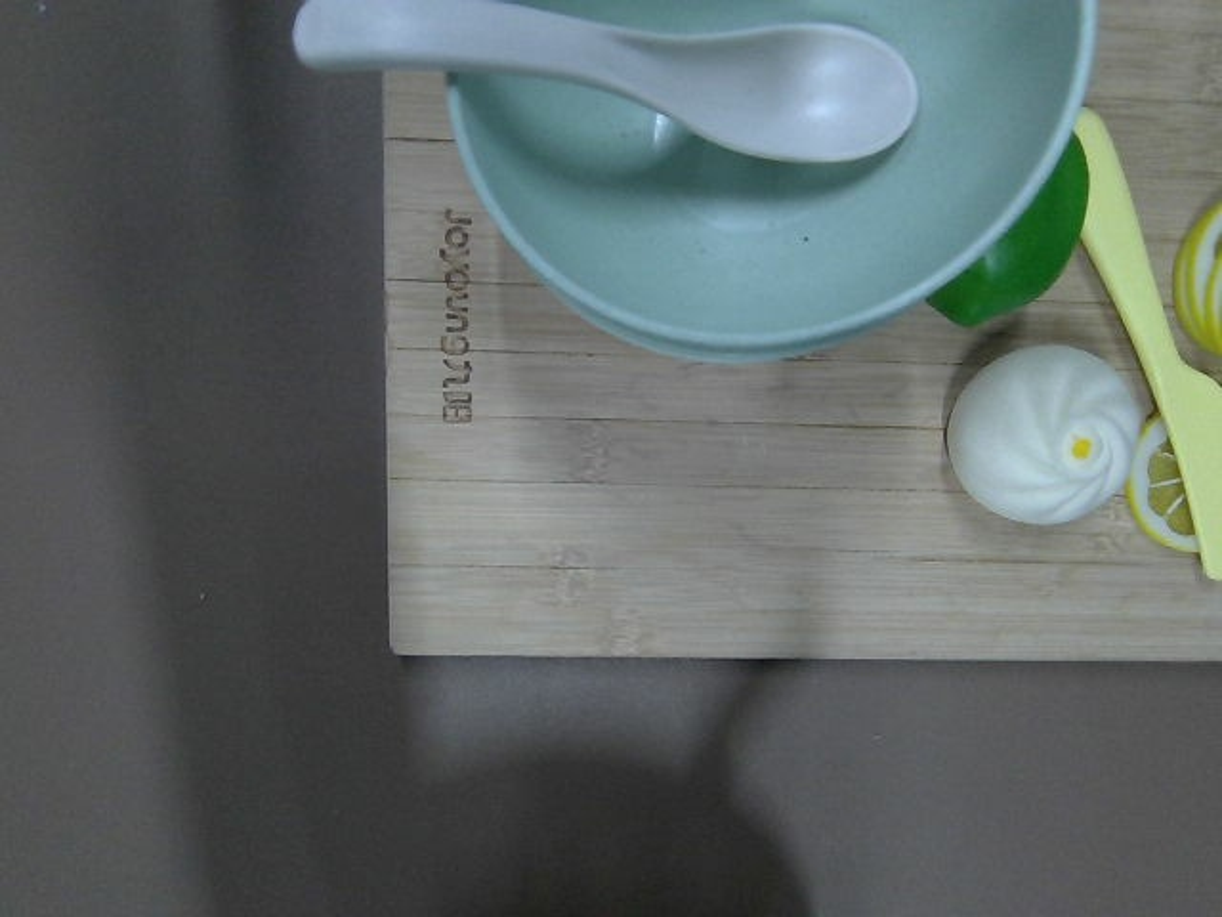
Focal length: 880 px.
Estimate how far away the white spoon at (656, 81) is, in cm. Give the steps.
Physical span ≈ 15.0 cm
Edges: (298, 56), (917, 100)
Span in the image = √((917 - 298)² + (100 - 56)²) = 621 px
Distance from the camera = focal length · physical span / span in the image = 880 · 15.0 / 621 = 21.3 cm
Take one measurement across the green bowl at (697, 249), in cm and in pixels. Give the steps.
Physical span ≈ 11.9 cm
Edges: (472, 180), (1043, 180)
Span in the image = 1043 - 472 = 571 px
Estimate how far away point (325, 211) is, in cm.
29.9
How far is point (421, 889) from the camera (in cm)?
34.1
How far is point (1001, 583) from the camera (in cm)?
31.9
